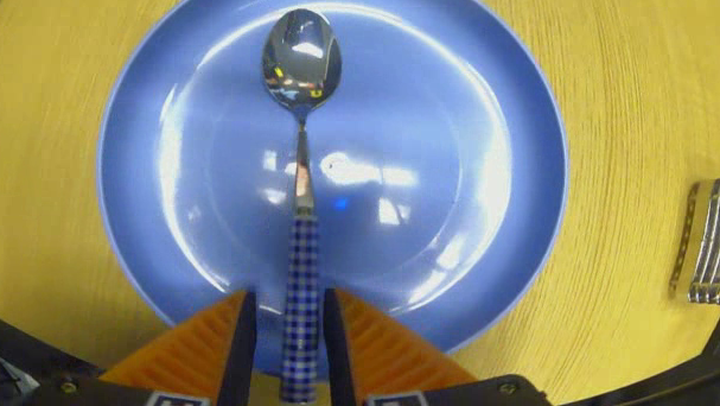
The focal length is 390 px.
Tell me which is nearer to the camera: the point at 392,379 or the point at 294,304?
the point at 392,379

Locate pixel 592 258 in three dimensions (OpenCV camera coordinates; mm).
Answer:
(138, 42, 200)

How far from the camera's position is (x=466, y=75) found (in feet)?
0.586

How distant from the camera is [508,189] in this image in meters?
0.177

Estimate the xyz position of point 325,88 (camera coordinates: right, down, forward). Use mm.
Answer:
(-14, -58, 165)

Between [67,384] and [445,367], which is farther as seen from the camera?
[445,367]

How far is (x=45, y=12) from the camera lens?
0.160 metres

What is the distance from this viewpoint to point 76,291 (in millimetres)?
166

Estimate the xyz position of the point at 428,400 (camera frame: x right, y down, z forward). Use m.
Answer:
(0.017, 0.052, 0.078)

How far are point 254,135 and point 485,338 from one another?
0.169 metres

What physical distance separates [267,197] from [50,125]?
13.8 centimetres

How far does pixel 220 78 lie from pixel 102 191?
0.080 meters

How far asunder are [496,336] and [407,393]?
0.435ft

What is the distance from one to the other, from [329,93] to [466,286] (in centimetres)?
11.9

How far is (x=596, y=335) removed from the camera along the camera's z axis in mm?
201

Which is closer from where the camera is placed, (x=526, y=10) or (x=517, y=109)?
(x=517, y=109)

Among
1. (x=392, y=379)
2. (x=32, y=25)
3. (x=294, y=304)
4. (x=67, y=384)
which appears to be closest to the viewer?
(x=67, y=384)

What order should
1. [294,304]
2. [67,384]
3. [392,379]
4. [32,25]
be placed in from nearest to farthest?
[67,384] → [392,379] → [294,304] → [32,25]

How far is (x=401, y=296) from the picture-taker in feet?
0.574

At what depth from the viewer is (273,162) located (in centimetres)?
17.0

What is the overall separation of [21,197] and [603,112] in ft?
1.152

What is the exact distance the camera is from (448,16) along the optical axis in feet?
0.557

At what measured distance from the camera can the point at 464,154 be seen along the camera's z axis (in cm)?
18.0
